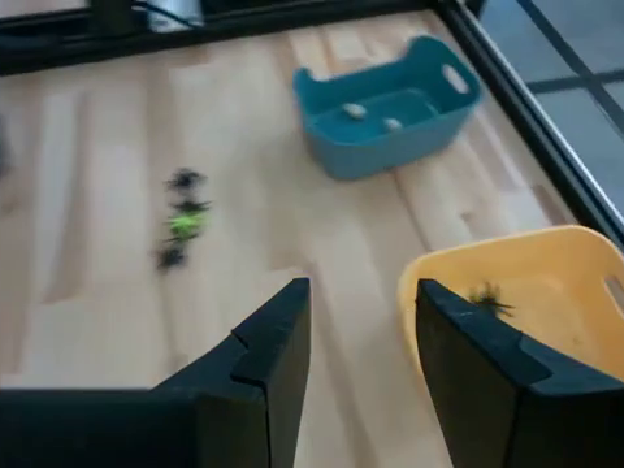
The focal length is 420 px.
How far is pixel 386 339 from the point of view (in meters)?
0.306

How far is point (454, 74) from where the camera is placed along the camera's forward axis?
0.387m

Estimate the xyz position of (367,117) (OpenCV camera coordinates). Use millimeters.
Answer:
(55, -114, 411)

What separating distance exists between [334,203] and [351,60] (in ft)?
0.627

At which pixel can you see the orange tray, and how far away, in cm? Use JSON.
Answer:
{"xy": [542, 306], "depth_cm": 31.0}

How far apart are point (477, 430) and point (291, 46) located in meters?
0.476

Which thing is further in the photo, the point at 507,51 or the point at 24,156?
the point at 507,51

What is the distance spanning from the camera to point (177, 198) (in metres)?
0.373

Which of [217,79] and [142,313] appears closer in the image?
[142,313]

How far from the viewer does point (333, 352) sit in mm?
303

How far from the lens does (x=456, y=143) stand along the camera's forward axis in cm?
39.8

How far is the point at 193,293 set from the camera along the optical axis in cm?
32.9

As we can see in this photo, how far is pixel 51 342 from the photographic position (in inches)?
12.28

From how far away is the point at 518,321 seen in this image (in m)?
0.305

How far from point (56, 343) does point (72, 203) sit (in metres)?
0.125

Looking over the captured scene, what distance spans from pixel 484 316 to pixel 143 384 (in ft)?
0.903

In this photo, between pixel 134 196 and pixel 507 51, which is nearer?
pixel 134 196

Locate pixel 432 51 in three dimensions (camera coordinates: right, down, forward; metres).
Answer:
(0.114, -0.173, 0.391)
